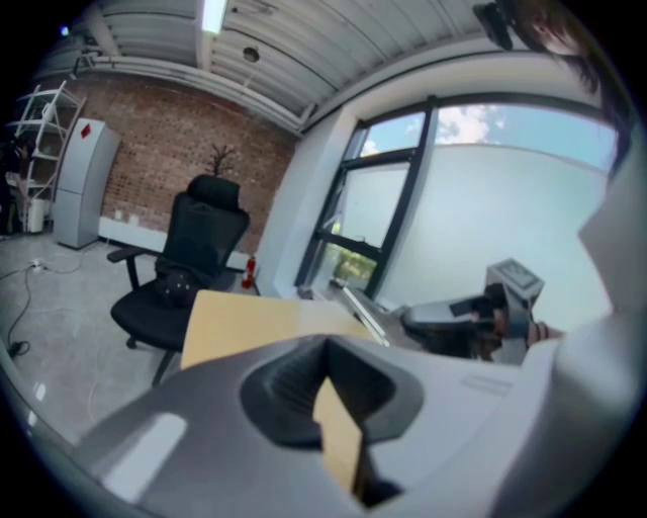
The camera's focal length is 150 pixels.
Prompt: What distance separates the spot at (394, 206) from the camera in mm? Leave out the unit.
Response: 1122

Prompt: Range to the spot at (267, 146) in mm? Leave out the unit.
Response: 2047

Prompt: Depth check: is the spot at (307, 131) in front of the spot at (321, 310) from the camera's point of view? (yes/no)
Response: no

Prompt: how far is it the spot at (460, 328) to the spot at (321, 310)
Report lengths in mm. Leave out the unit.
Response: 587

Prompt: Need the camera-distance difference: the spot at (371, 250) minus the spot at (460, 328). Report lengths in mm. Leave out the unit.
Response: 984

Prompt: What is the distance between the camera and the spot at (207, 303) in mm? Leave out the unit.
Response: 392

